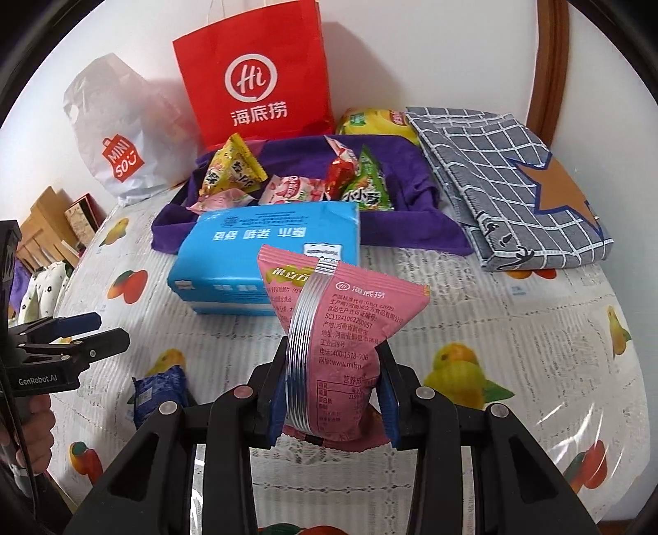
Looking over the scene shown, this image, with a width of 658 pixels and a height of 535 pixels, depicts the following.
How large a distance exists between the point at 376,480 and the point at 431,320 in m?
0.131

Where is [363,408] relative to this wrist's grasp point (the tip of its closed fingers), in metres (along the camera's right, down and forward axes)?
(0.011, 0.015, -0.036)

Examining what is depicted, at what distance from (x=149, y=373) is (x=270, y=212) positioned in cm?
19.0

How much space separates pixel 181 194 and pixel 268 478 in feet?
1.173

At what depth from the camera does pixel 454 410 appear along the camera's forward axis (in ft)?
0.214

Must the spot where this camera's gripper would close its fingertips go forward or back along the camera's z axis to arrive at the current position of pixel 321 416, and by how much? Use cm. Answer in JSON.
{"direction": "back", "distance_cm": 3.6}

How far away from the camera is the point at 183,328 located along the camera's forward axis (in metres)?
0.211

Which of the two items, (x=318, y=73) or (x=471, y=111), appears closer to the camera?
(x=318, y=73)

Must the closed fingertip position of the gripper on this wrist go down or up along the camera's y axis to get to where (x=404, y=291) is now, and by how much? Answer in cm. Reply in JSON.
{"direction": "up", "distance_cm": 3.1}

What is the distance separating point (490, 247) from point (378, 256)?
0.114 metres

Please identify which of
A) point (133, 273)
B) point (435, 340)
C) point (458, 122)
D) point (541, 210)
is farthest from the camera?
point (458, 122)

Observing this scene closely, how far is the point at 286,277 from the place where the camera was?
0.361ft

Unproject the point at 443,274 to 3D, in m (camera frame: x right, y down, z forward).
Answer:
(0.103, -0.005, 0.222)

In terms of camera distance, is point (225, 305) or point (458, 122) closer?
point (225, 305)

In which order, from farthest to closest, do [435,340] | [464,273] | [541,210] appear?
[541,210] > [464,273] > [435,340]

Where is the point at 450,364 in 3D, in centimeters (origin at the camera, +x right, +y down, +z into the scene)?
(9.0, 6.4, 17.2)

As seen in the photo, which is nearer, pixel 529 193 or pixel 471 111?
pixel 529 193

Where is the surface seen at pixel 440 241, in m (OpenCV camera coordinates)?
(0.105, -0.038, 0.232)

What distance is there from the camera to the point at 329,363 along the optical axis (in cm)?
9.3

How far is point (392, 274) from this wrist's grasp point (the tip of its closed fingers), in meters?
0.118

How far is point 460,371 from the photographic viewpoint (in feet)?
0.550

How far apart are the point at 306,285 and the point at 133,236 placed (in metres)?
0.385

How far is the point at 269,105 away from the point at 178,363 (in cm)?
36.7

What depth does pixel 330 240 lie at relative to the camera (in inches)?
6.97

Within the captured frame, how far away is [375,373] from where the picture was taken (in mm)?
93

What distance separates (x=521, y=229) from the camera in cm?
20.6

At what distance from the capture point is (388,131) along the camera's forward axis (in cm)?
35.6
